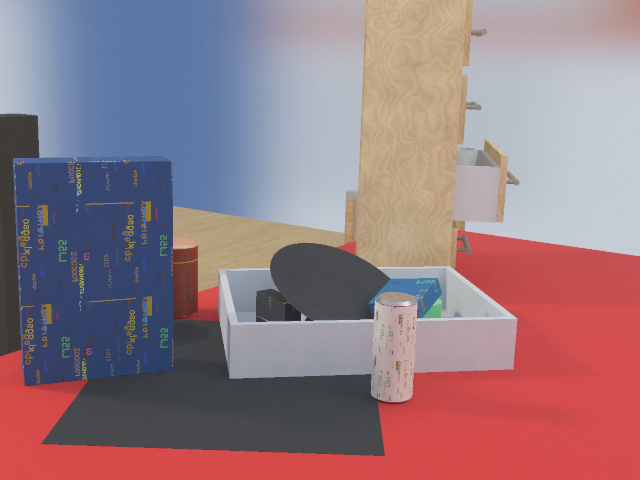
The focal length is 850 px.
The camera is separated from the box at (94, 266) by 109 centimeters.
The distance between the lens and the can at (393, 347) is 105 centimeters.
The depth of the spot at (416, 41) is 144 centimeters.
